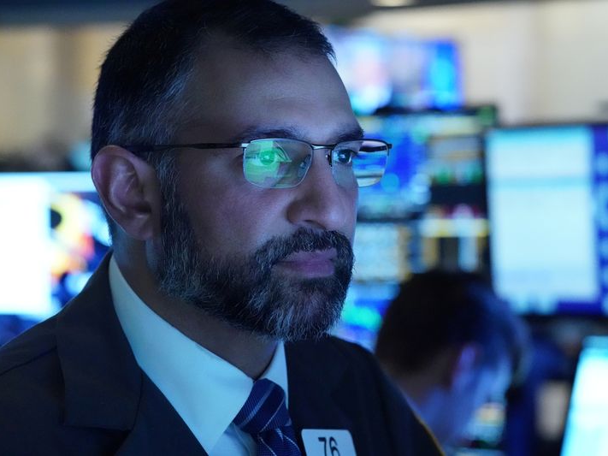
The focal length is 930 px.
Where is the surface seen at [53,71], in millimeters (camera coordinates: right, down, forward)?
(-1292, -807, 4807)

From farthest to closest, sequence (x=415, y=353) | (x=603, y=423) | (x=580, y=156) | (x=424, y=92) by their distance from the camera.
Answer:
(x=424, y=92) > (x=580, y=156) > (x=415, y=353) > (x=603, y=423)

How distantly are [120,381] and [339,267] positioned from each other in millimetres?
298

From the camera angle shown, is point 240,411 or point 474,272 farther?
point 474,272

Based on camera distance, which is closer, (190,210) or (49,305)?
(190,210)

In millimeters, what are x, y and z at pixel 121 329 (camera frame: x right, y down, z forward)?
(-228, 128, 1168)

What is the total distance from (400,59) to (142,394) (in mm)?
3449

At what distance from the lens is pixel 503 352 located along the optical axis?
221cm

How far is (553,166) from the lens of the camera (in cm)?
271

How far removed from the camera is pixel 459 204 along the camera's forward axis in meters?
2.83

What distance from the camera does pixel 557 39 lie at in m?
4.43

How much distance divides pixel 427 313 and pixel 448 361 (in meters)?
0.12

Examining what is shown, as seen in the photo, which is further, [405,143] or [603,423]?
[405,143]

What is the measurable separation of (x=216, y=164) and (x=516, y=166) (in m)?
1.77

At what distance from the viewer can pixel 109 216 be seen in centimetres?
126

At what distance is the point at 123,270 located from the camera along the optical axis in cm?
125

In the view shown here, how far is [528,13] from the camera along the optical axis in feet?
14.7

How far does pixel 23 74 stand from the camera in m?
4.84

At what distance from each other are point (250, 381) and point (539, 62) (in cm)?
364

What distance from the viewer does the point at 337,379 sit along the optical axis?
1.39 metres

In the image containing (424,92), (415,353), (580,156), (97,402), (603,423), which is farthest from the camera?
(424,92)

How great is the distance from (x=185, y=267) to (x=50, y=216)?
6.25ft

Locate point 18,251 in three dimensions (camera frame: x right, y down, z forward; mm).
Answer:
(-901, 73, 2943)
